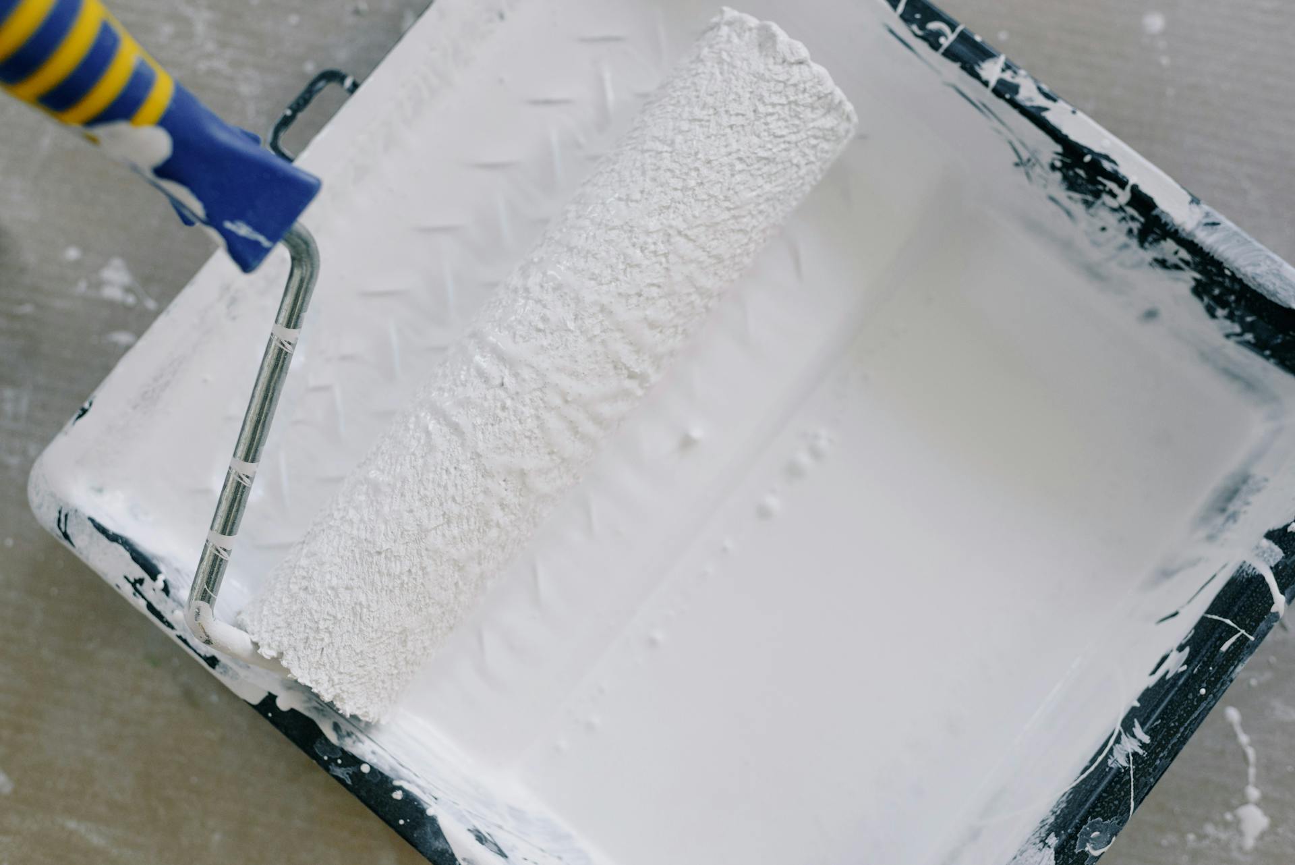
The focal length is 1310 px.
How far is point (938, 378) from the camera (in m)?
0.429
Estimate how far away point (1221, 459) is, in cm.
41.4
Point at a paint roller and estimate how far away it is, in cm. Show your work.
Location: (550, 363)
Edge pixels: (302, 679), (804, 52)
Size in pixels = √((804 − 302)² + (679 − 52)²) = 803 px
Real size ≈ 23.0 cm
Depth = focal length × real size ÷ size in pixels = 1310 × 23.0 ÷ 803 = 37.5 cm
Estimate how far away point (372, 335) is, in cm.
40.7
